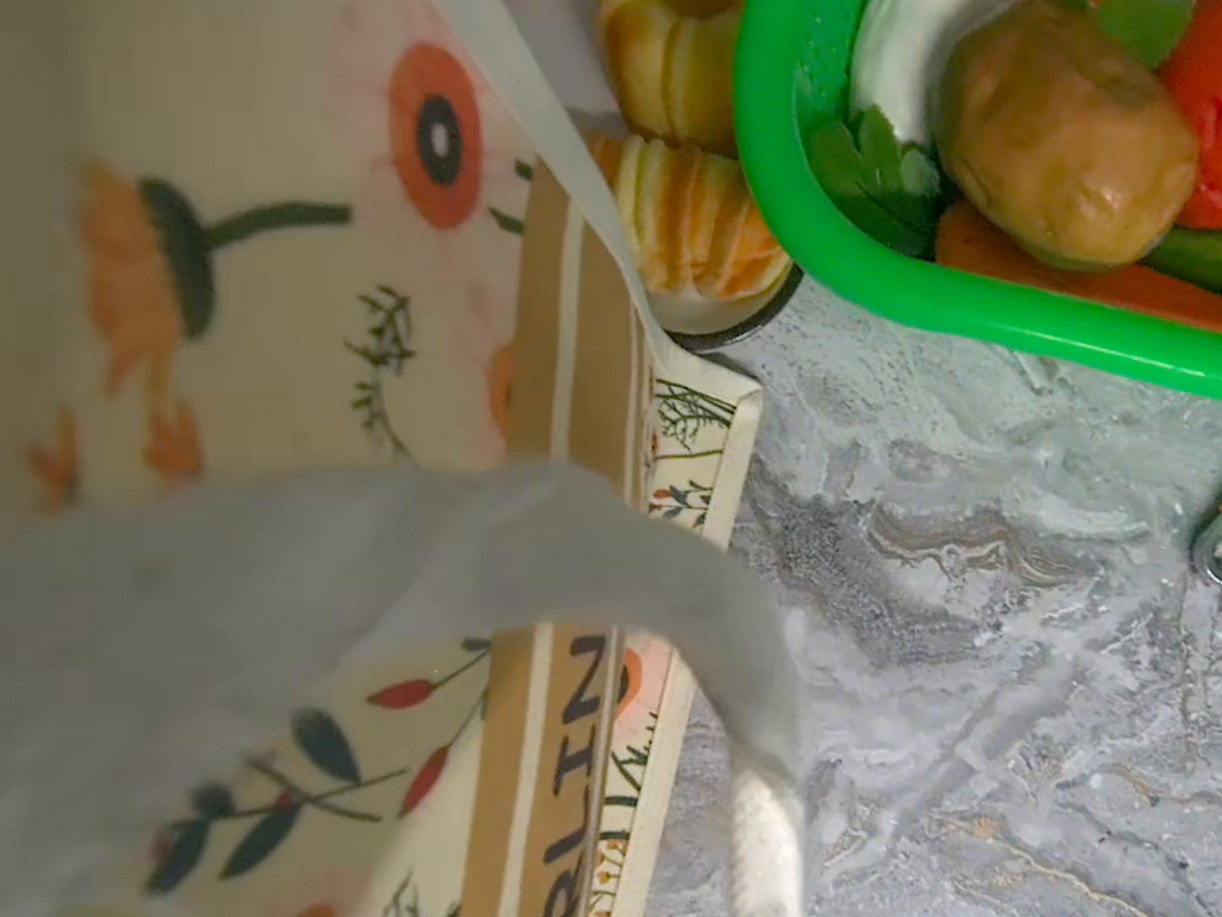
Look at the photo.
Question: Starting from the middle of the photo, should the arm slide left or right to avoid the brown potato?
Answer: left

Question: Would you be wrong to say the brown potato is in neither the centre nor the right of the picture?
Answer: yes

